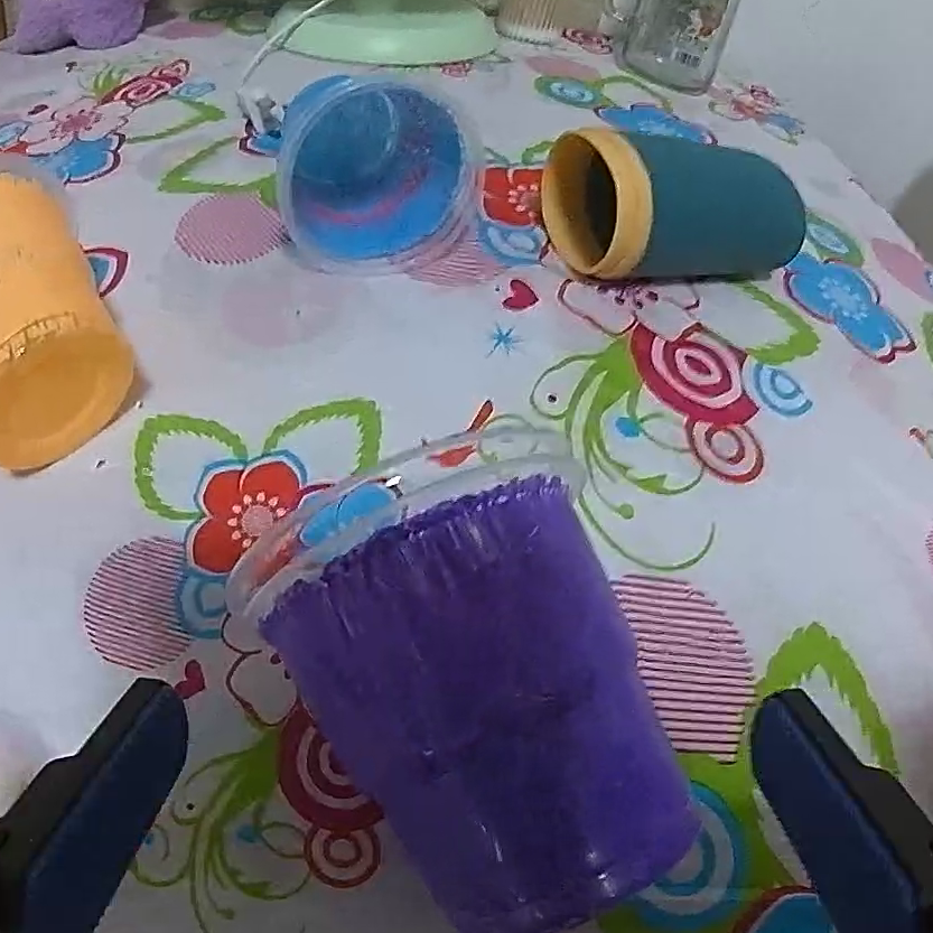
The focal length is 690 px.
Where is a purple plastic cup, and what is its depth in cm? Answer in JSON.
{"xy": [436, 603], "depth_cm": 10.4}
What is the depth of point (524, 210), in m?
0.300
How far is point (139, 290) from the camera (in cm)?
23.3
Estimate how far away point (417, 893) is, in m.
0.133
